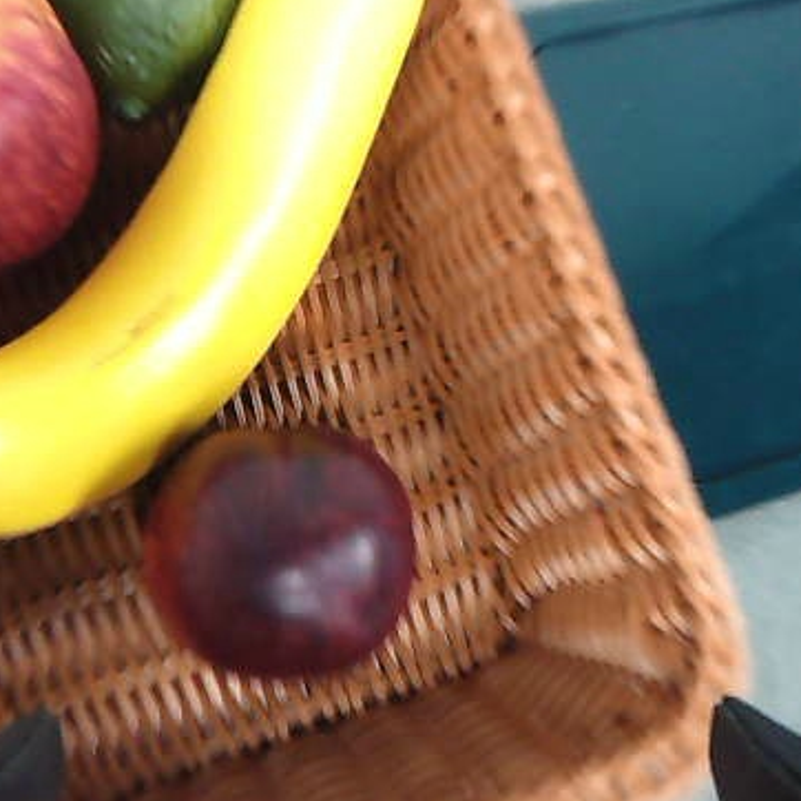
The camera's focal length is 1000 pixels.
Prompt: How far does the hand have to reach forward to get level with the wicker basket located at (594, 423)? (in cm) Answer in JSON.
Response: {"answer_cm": 12.1}

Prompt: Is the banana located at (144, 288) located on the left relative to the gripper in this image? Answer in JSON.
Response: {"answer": true}

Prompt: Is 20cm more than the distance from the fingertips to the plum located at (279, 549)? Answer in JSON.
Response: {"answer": true}

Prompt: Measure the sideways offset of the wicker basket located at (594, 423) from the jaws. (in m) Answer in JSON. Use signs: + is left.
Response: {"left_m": -0.047}

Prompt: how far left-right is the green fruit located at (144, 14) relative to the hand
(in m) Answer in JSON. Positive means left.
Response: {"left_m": 0.058}

